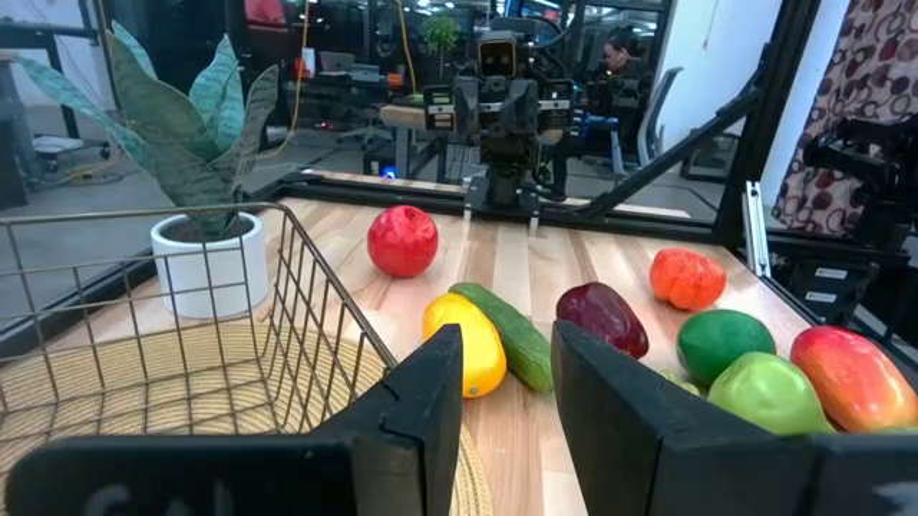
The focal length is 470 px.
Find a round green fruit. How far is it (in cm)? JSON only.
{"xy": [722, 334], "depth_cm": 37.3}
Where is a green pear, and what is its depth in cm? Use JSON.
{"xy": [763, 389], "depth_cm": 29.8}
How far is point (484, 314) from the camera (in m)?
0.394
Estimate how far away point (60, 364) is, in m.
0.338
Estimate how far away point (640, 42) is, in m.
3.534
